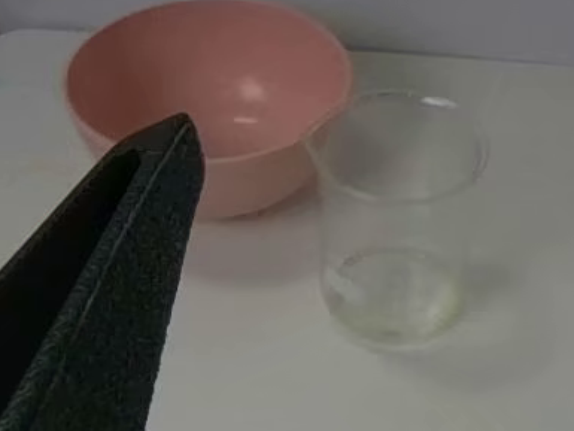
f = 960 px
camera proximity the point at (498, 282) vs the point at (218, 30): the point at (498, 282)
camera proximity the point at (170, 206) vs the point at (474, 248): the point at (170, 206)
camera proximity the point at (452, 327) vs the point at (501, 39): the point at (452, 327)
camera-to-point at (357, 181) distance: 50 centimetres
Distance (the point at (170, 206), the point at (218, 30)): 49 centimetres
